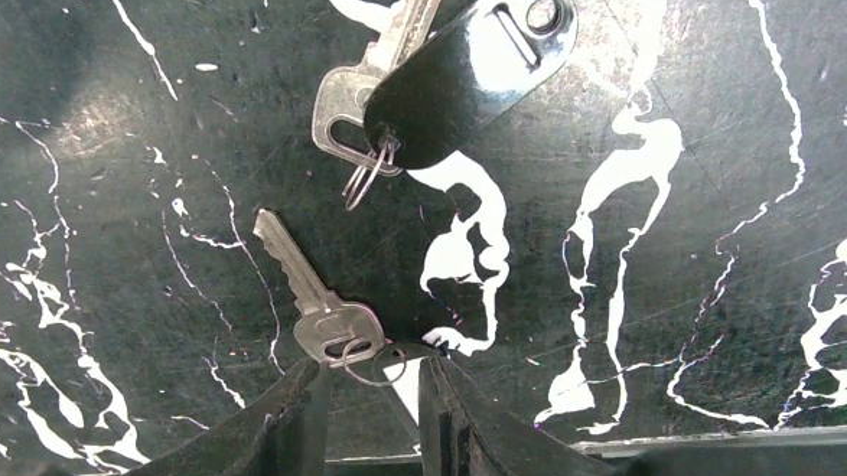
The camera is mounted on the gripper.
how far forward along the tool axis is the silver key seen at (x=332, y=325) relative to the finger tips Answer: About 0.5 inches along the axis.
